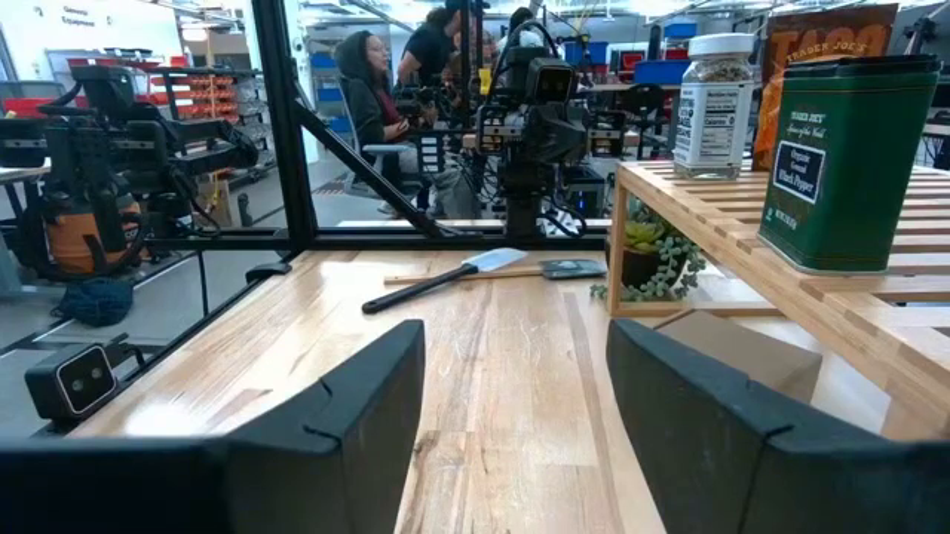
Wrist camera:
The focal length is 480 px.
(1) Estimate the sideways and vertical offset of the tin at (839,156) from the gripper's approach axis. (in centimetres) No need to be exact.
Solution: Right by 13 cm, up by 3 cm
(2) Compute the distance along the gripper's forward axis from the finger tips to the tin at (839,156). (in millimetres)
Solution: 87 mm
